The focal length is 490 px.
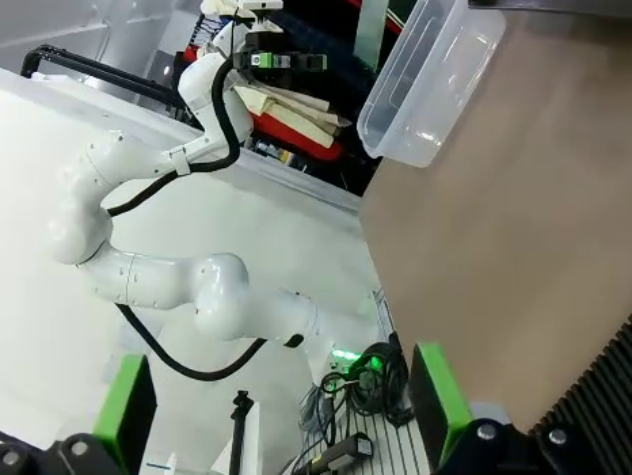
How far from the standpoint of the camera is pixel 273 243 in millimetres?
2119

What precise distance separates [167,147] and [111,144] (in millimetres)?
1154

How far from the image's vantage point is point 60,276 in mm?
2120

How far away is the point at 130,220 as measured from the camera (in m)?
2.020

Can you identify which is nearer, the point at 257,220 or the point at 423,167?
the point at 423,167

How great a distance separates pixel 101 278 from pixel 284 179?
4.708ft

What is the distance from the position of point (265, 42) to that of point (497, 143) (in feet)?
1.369

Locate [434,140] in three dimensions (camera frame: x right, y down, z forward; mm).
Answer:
(195, -156, 773)

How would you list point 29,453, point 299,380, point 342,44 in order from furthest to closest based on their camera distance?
point 299,380 → point 342,44 → point 29,453

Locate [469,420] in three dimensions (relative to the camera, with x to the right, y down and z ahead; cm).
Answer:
(3.6, 4.2, 10.5)

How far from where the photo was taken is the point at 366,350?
0.984 metres

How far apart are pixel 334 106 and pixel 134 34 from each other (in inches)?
147.46

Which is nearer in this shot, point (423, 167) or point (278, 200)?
point (423, 167)

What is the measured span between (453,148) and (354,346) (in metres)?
0.473

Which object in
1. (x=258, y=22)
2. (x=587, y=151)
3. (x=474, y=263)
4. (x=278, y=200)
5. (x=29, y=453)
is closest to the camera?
(x=29, y=453)

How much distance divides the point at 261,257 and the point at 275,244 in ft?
0.286

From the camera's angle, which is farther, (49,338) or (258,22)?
(49,338)

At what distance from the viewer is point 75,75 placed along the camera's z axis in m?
2.193

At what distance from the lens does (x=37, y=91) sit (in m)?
1.848

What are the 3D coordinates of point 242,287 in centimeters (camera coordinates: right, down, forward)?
(-14.7, 10.0, 97.0)

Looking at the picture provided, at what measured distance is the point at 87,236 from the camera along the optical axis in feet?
2.846

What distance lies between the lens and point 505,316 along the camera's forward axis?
0.491m

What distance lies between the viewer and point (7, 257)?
2068mm
